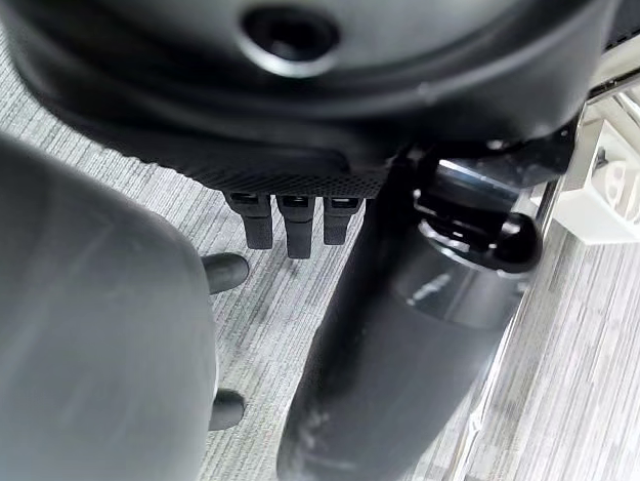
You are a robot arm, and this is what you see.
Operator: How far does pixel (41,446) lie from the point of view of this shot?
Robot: 127 mm
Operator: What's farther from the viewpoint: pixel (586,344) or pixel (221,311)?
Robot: pixel (586,344)
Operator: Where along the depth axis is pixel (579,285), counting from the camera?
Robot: 862 mm
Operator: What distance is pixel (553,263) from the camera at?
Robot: 829 mm
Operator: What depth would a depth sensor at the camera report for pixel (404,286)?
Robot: 60 mm
